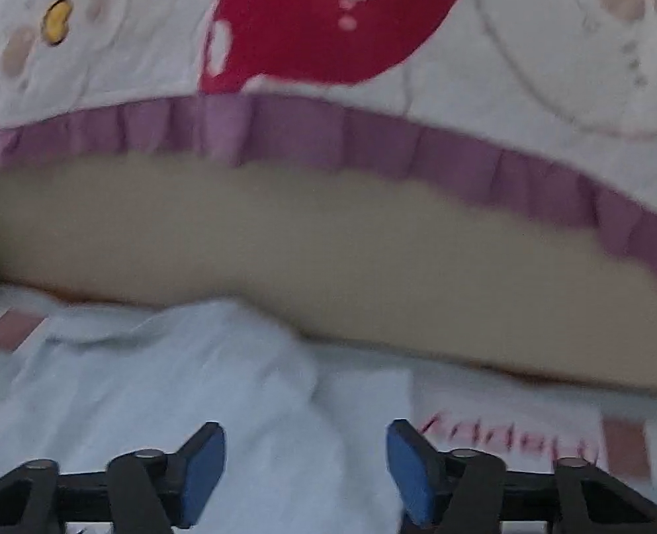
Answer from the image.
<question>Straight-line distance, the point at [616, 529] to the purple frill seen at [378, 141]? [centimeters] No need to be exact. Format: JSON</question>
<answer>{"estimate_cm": 29}</answer>
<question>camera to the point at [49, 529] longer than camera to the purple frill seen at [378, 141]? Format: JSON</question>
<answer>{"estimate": false}</answer>
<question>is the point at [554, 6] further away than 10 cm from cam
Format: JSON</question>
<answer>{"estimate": true}</answer>
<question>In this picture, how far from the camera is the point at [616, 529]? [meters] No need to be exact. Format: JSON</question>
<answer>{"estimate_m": 0.06}</answer>
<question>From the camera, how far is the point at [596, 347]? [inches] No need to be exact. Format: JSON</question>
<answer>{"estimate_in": 15}</answer>
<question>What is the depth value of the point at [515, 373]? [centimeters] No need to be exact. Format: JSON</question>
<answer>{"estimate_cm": 42}</answer>
